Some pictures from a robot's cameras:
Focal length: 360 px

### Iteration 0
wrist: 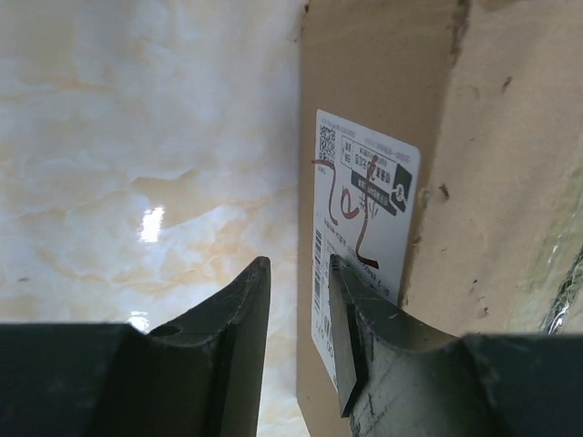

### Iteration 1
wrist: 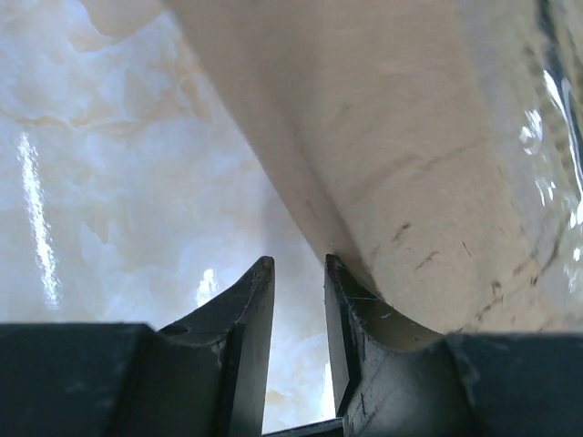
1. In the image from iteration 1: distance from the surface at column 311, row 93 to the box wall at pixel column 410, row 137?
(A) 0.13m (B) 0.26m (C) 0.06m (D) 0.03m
C
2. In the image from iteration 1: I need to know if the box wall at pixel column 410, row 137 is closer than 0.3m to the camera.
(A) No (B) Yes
B
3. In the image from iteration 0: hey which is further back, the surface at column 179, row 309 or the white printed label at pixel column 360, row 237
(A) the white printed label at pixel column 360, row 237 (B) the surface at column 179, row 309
B
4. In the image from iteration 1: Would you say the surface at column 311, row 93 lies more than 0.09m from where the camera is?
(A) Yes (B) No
A
